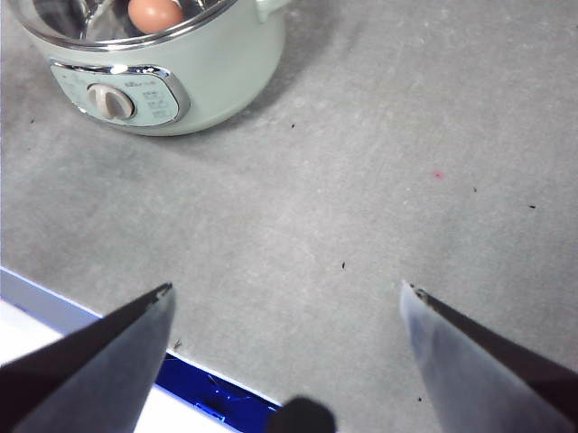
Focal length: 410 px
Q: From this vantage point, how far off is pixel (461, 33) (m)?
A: 0.473 metres
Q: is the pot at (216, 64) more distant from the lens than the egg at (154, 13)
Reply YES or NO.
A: NO
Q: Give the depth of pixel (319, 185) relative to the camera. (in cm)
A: 40.8 centimetres
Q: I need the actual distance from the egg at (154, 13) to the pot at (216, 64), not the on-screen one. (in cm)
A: 11.6 centimetres
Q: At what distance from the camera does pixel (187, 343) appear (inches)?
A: 14.0 inches
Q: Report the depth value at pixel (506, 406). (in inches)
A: 3.3 inches
